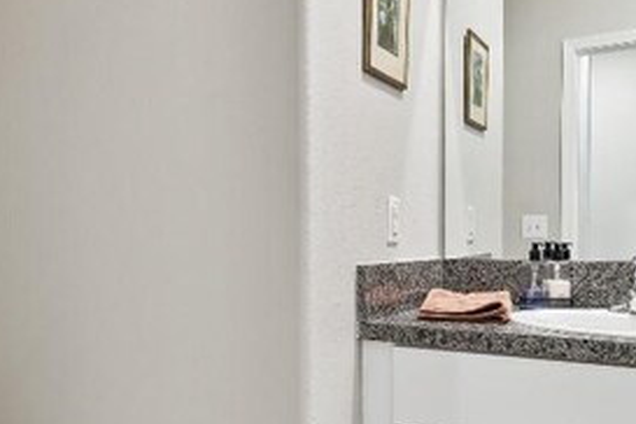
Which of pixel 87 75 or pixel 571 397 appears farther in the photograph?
pixel 87 75

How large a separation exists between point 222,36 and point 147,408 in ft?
2.66

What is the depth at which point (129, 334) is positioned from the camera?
5.18 feet

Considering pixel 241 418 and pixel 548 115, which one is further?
pixel 548 115

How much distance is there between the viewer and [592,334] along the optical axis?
1353mm

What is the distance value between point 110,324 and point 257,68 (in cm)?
66

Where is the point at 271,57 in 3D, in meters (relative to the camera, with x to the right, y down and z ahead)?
(-0.09, -0.30, 1.42)

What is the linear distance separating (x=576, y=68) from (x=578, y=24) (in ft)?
0.37

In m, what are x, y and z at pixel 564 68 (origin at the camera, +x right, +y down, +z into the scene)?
(0.63, -0.37, 1.90)

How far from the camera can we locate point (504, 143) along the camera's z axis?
194 centimetres

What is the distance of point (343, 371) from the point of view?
147 centimetres

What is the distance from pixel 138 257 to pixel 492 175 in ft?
3.12

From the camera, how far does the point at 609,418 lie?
1.28 meters

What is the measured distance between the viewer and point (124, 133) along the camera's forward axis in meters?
1.59

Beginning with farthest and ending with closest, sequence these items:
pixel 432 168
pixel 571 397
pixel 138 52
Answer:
1. pixel 432 168
2. pixel 138 52
3. pixel 571 397

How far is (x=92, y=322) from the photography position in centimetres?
163

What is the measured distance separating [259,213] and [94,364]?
0.56 m

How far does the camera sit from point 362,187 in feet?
5.05

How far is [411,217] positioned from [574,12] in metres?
0.68

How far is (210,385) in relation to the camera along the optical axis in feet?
4.86

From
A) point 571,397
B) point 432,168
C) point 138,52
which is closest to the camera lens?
point 571,397

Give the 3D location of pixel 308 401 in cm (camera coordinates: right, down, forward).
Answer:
(-2, 36, 135)
